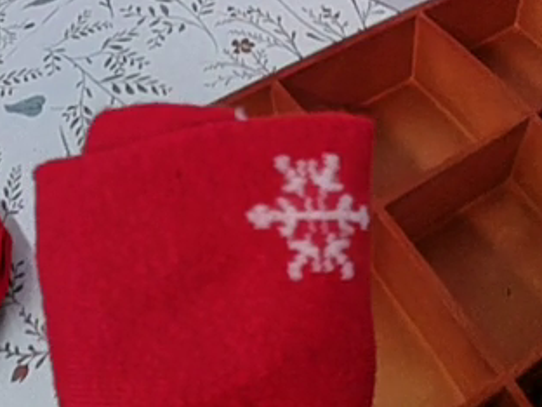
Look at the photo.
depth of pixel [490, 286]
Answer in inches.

9.8 inches

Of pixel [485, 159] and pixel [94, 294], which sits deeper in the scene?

pixel [485, 159]

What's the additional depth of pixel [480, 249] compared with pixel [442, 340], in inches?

1.4 inches

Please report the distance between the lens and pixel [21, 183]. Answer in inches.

12.7 inches

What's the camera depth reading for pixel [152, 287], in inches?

2.7 inches

